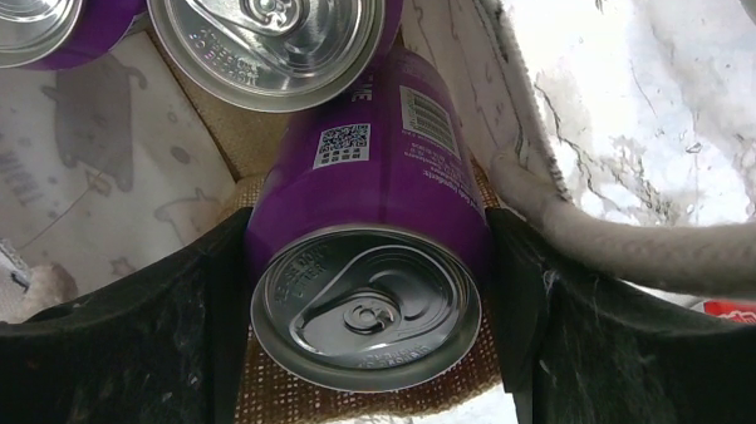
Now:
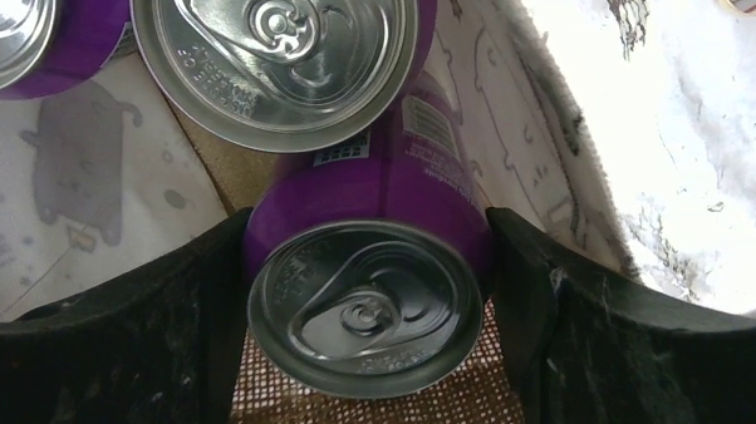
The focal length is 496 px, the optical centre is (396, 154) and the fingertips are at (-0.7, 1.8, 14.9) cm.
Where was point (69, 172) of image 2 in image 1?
[85, 125]
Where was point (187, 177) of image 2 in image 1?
[191, 136]
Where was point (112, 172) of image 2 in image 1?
[123, 127]
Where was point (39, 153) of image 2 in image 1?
[58, 106]
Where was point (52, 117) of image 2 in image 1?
[67, 75]
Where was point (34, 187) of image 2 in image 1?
[56, 135]
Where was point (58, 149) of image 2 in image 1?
[74, 104]
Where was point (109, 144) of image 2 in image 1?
[120, 106]
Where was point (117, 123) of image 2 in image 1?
[125, 85]
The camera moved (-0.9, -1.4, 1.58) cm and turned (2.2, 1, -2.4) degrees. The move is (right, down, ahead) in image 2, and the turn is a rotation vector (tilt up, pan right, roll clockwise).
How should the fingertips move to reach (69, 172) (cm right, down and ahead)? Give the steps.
Match in image 1: (85, 125)
Lens distortion: small
Corrected for the turn = (85, 125) rotated by (-2.2, -1, 2.4) degrees = (75, 131)
Parallax in y = 131 − 172 = -41 px
Pixels from centre = 131 − 154 = -23 px
Depth = (focal length × move down − pixels from centre × move ahead) ÷ parallax = (496 × (-1.4) − (-23) × 1.58) ÷ (-41) = (-694.4 − (-36.34)) ÷ (-41) = -658.06 ÷ (-41) = 16.1 cm
Right of the camera ≈ -10.8 cm
Down from the camera ≈ 0.6 cm
Offset = (right, down, depth) − fingertips = (-10.8, 0.6, 16.1) − (-0.7, 1.8, 14.9) = (-10.1, -1.2, 1.2) cm
Between the fingers? no
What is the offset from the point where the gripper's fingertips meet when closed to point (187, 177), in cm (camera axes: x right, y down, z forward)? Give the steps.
Match in image 1: (191, 136)
Lens distortion: small
Corrected for the turn = (191, 136) rotated by (-2.2, -1, 2.4) degrees = (182, 146)
Parallax in y = 146 − 177 = -31 px
Pixels from centre = 146 − 154 = -8 px
Depth = (focal length × move down − pixels from centre × move ahead) ÷ parallax = (496 × (-1.4) − (-8) × 1.58) ÷ (-31) = (-694.4 − (-12.64)) ÷ (-31) = -681.76 ÷ (-31) = 22.0 cm
Right of the camera = (x − centre x) × depth ÷ focal length = (187 − 396) × 22.0 ÷ 496 = -9.3 cm
Down from the camera = (y − centre y) × depth ÷ focal length = (177 − 154) × 22.0 ÷ 496 = 1.0 cm
Offset = (right, down, depth) − fingertips = (-9.3, 1.0, 22.0) − (-0.7, 1.8, 14.9) = (-8.6, -0.8, 7.1) cm
Between the fingers? no
